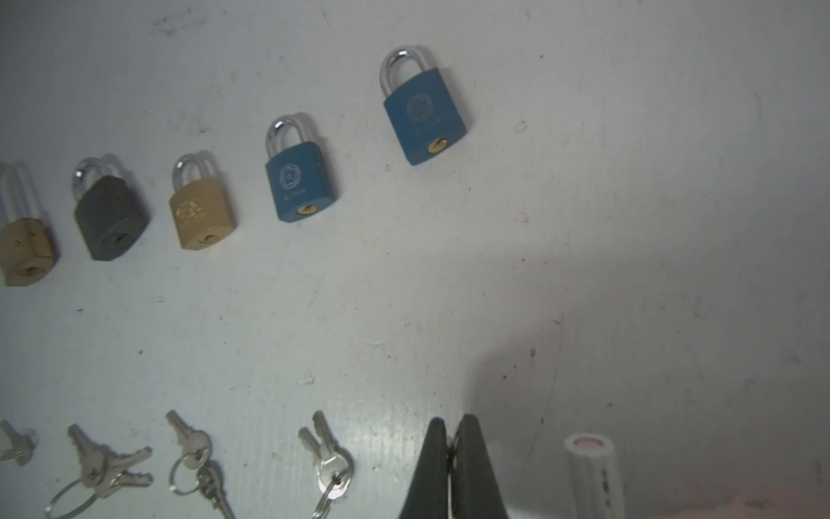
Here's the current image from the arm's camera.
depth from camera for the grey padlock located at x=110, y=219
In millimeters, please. Around 146 millimeters.
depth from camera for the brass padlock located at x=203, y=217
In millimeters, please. Around 133 millimeters.
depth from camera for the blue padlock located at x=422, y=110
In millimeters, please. Around 108 millimeters.
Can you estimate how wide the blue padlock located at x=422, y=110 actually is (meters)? It measures about 0.024 meters.
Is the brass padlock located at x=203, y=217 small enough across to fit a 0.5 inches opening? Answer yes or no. No
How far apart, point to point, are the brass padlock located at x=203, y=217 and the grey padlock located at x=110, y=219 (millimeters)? Roughly 59 millimeters in a straight line.
